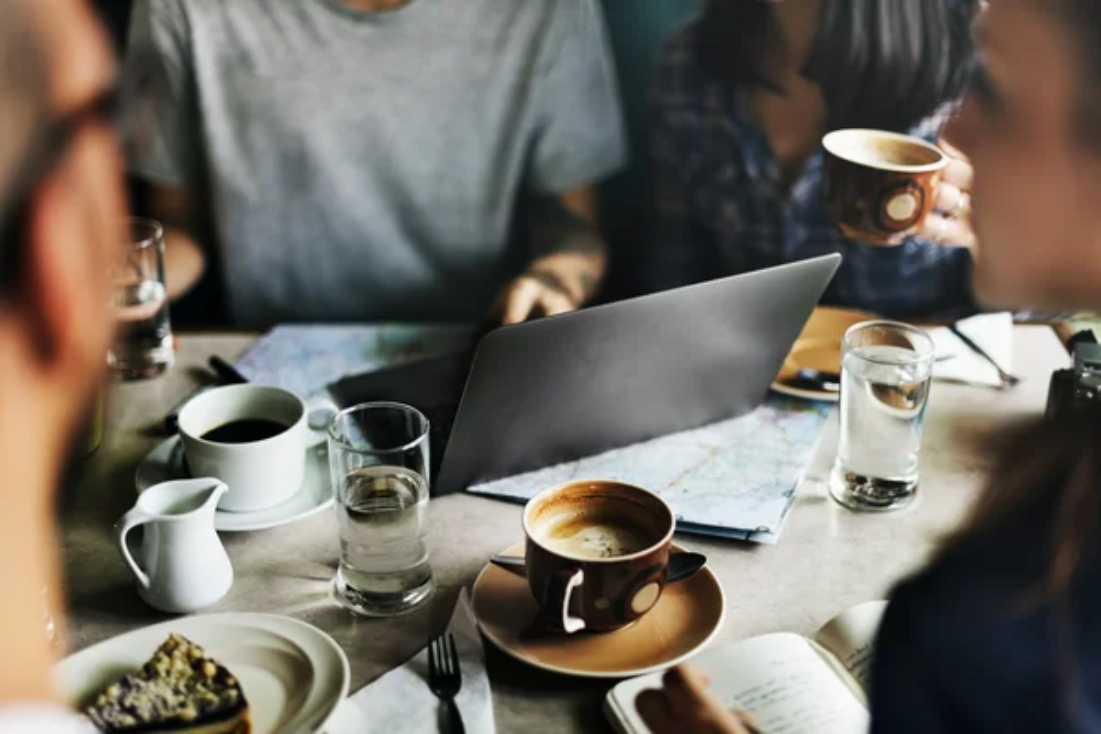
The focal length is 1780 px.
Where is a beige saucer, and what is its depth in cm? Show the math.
Position in the image: (600, 650)
Opposite edges: (478, 621), (718, 630)
Span in pixels = sqrt((718 - 478)^2 + (630 - 621)^2) = 240 px
Real span ≈ 14.4 cm
Depth = focal length * real span / span in pixels = 1780 * 14.4 / 240 = 106.8 cm
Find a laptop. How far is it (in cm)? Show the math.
Position in the image: (600, 373)
Opposite edges: (340, 402), (835, 270)
Span in pixels = sqrt((835 - 340)^2 + (402 - 270)^2) = 512 px
Real span ≈ 35.4 cm
Depth = focal length * real span / span in pixels = 1780 * 35.4 / 512 = 123.1 cm
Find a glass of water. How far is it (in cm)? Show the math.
Position in the image: (380, 507)
Opposite edges: (377, 402), (384, 615)
Span in pixels = sqrt((384 - 377)^2 + (615 - 402)^2) = 213 px
Real span ≈ 13.4 cm
Depth = focal length * real span / span in pixels = 1780 * 13.4 / 213 = 112.0 cm
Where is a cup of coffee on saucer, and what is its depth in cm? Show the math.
Position in the image: (597, 555)
Opposite edges: (540, 608), (657, 496)
Span in pixels = sqrt((657 - 540)^2 + (608 - 496)^2) = 162 px
Real span ≈ 9.7 cm
Depth = focal length * real span / span in pixels = 1780 * 9.7 / 162 = 106.6 cm
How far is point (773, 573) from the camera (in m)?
1.146
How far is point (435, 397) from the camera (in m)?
1.309
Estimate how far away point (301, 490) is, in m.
1.216
